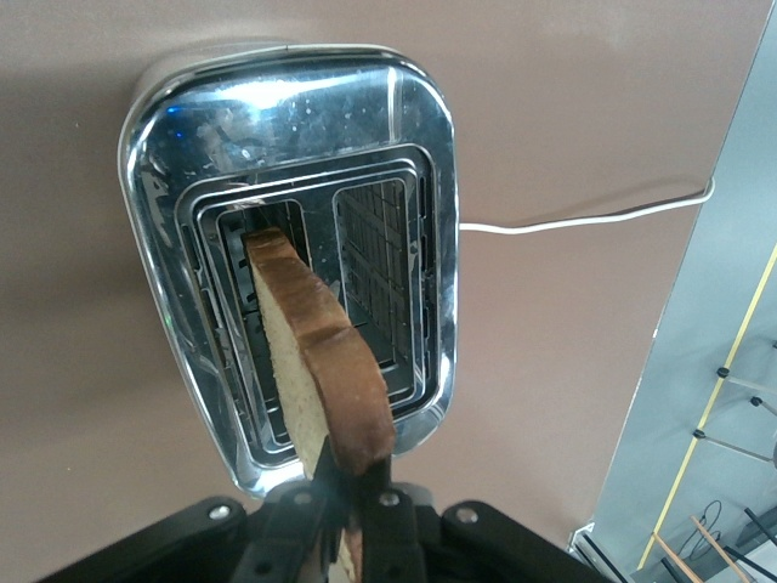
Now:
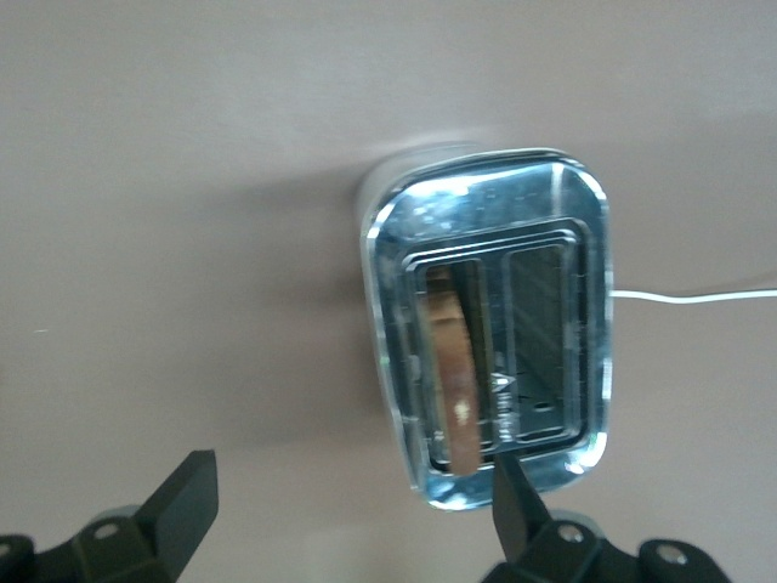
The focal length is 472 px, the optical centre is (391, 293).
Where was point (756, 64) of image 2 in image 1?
out of view
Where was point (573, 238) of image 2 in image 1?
[415, 170]
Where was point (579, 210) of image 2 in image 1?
[422, 135]
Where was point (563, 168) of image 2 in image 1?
[402, 76]
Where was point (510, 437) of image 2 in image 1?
hidden
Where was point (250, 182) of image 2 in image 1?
out of view
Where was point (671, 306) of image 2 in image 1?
[508, 237]
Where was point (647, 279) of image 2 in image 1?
[486, 210]
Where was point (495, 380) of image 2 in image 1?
hidden
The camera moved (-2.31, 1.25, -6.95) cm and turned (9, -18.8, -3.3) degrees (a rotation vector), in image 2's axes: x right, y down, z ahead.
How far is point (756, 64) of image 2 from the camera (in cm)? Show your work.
Match in image 1: out of view, so can't triangulate
Estimated depth ≈ 44.4 cm
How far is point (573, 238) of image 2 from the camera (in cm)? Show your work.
Match in image 1: (415, 170)
Lens distortion: small
With the camera's turn undone = (415, 170) rotated by (-9, 18.8, 3.3) degrees = (581, 247)
Disparity in y = 247 − 238 = 9 px, too small to triangulate
Estimated depth ≈ 28.5 cm
